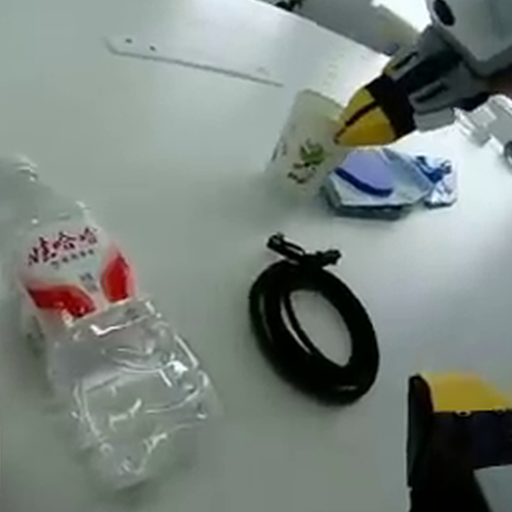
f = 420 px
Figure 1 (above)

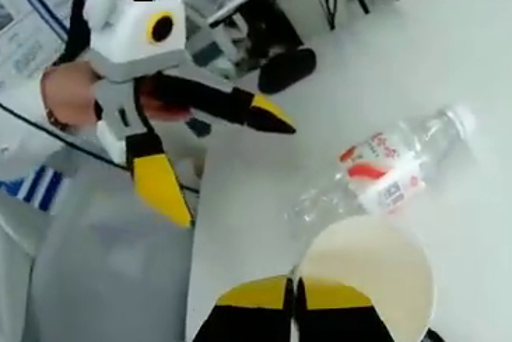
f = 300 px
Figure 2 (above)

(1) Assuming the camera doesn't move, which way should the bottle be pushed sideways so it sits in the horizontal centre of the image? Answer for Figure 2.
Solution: left
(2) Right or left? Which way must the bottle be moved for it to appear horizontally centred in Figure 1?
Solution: right
